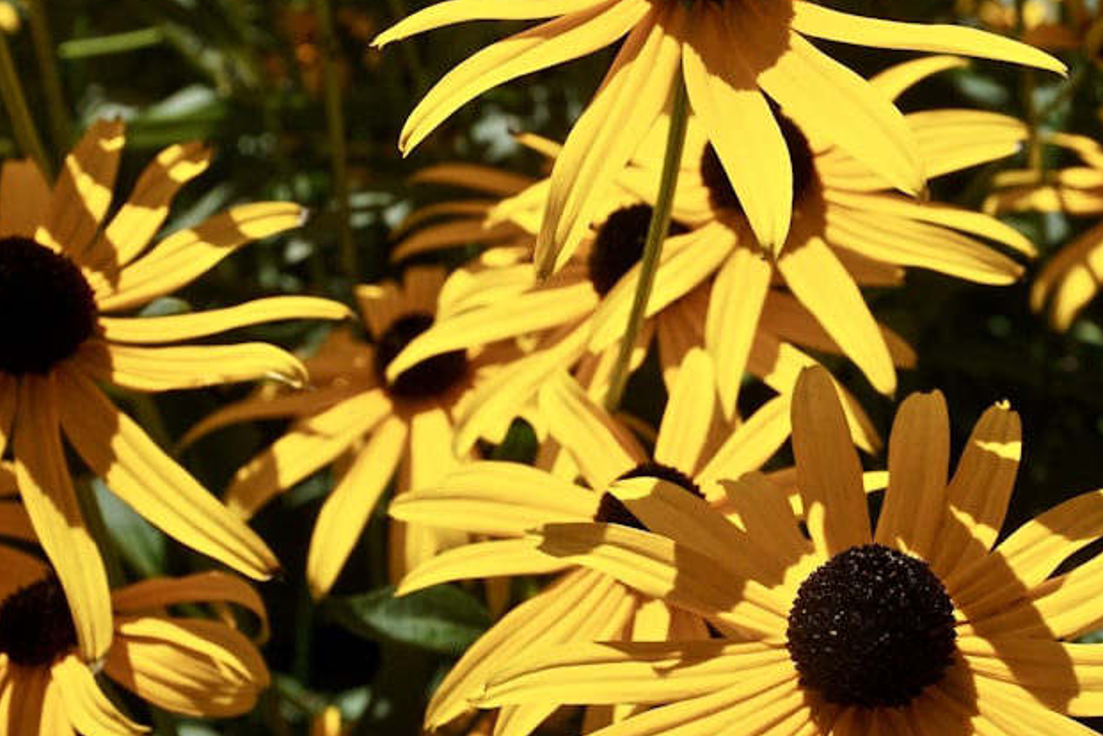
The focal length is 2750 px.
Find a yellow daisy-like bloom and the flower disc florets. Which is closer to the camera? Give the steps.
Yellow daisy-like bloom: pixel (707, 24), depth: about 32.1 cm
Flower disc florets: pixel (872, 628), depth: about 28.5 cm
Compare the depths: 28.5 < 32.1
Closer to the camera: flower disc florets
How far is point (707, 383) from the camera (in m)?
0.347
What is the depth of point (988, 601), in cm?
30.0
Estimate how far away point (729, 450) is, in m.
0.337
